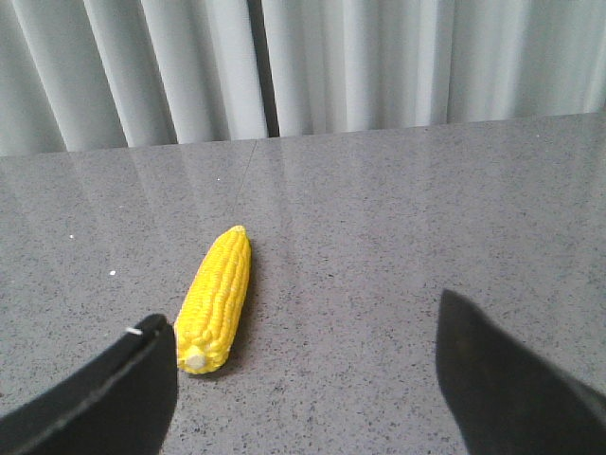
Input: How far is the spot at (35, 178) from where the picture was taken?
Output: 28.3 inches.
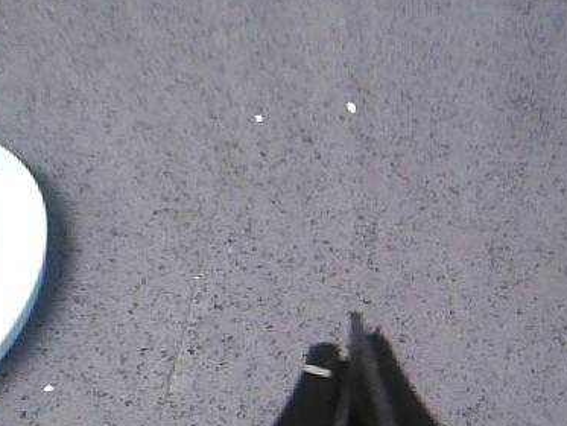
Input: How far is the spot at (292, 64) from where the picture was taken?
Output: 17.8 inches.
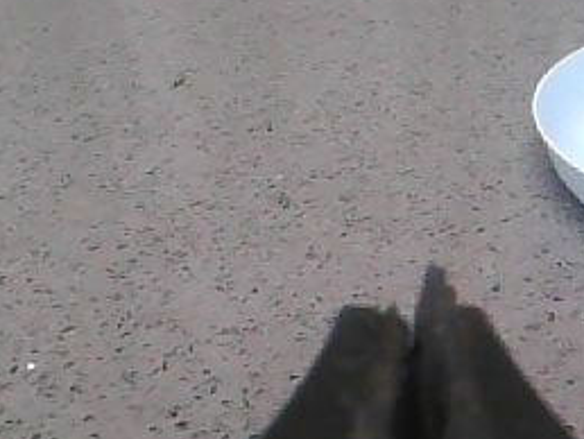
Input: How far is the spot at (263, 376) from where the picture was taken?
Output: 10.8 inches.
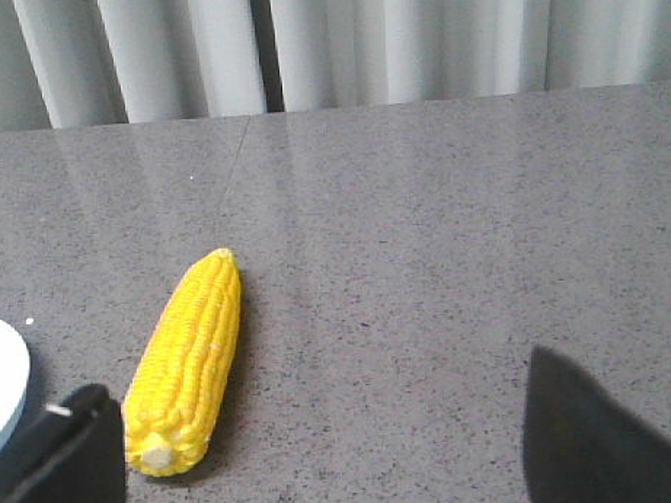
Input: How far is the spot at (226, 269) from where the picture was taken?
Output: 18.2 inches.
